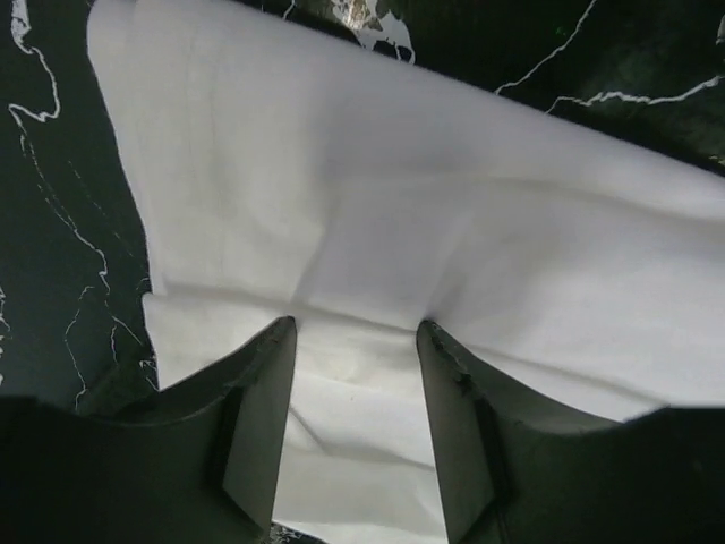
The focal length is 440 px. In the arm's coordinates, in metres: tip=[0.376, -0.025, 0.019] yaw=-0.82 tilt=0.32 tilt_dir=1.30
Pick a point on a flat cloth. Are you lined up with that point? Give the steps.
Flat cloth: at (397, 193)
Where the gripper would land: (361, 321)
Error right in the image ≈ 0.010 m
Error up in the image ≈ 0.048 m
Image right, in the arm's axes = (cos(yaw), sin(yaw)) = (cos(-0.82), sin(-0.82)) = (0.682, -0.731)
Image up, in the arm's axes = (-sin(yaw), cos(yaw)) = (0.731, 0.682)
Move = error right × image right + error up × image up = 0.010 × (0.682, -0.731) + 0.048 × (0.731, 0.682) = (0.042, 0.025) m
Goal = tip + move = (0.376, -0.025) + (0.042, 0.025) = (0.418, 0.000) m
Length of the move = √(0.042² + 0.025²) = 0.049 m
Lined up (within 0.02 m)? 0.049 ≥ 0.02, so no
